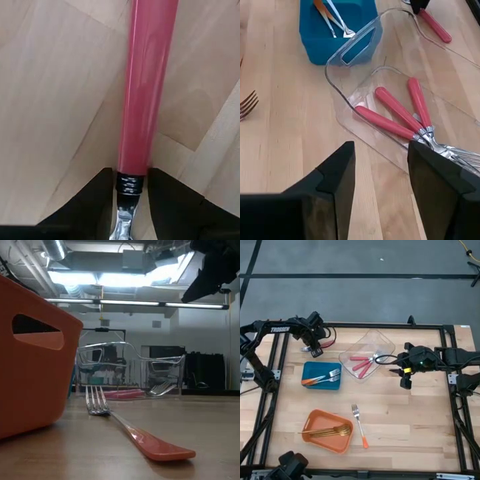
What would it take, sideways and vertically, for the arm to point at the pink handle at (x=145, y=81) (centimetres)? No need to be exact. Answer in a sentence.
You point straight at the pink handle at (x=145, y=81) after moving 0 centimetres to the right and 4 centimetres up.

